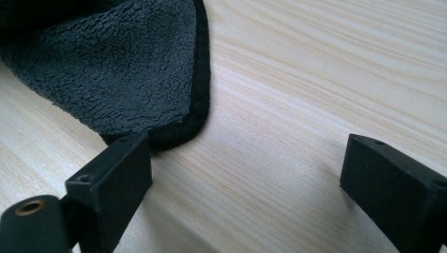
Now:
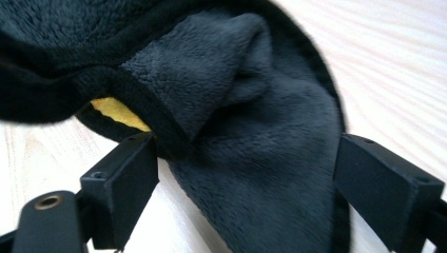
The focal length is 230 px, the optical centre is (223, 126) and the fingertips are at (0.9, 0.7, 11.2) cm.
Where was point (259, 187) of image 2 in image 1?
[118, 71]
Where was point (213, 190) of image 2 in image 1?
[62, 77]
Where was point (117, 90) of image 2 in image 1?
out of view
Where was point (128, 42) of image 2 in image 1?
out of view
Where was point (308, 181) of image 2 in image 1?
[168, 59]
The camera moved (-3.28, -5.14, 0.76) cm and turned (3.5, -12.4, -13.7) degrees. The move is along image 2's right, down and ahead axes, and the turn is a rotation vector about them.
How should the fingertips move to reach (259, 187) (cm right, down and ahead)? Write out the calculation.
Same point in image 1: (118, 71)
Lens distortion: small
Without the rotation = (118, 71) rotated by (-3.5, 12.4, 13.7) degrees = (187, 73)
Shift in y = 73 − 187 = -114 px
Pixels from centre = 73 − 126 = -53 px
Depth = (focal length × move down − pixels from centre × move ahead) / shift = (230 × (-5.14) − (-53) × 0.76) / (-114) = (-1182.2 − (-40.28)) / (-114) = -1141.92 / (-114) = 10.0 cm
Right of the camera = (x − centre x) × depth / focal length = (259 − 223) × 10.0 / 230 = 1.6 cm
Down from the camera = (y − centre y) × depth / focal length = (187 − 126) × 10.0 / 230 = 2.7 cm
Offset = (right, down, depth) − fingertips = (1.6, 2.7, 10.0) − (0.9, 0.7, 11.2) = (0.7, 2.0, -1.2) cm
Between the fingers? maybe
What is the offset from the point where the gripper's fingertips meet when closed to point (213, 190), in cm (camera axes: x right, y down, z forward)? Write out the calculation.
Same point in image 1: (62, 77)
Lens distortion: small
Without the rotation = (62, 77) rotated by (-3.5, 12.4, 13.7) degrees = (141, 69)
Shift in y = 69 − 190 = -121 px
Pixels from centre = 69 − 126 = -57 px
Depth = (focal length × move down − pixels from centre × move ahead) / shift = (230 × (-5.14) − (-57) × 0.76) / (-121) = (-1182.2 − (-43.32)) / (-121) = -1138.88 / (-121) = 9.4 cm
Right of the camera = (x − centre x) × depth / focal length = (213 − 223) × 9.4 / 230 = -0.4 cm
Down from the camera = (y − centre y) × depth / focal length = (190 − 126) × 9.4 / 230 = 2.6 cm
Offset = (right, down, depth) − fingertips = (-0.4, 2.6, 9.4) − (0.9, 0.7, 11.2) = (-1.3, 1.9, -1.8) cm
Between the fingers? maybe
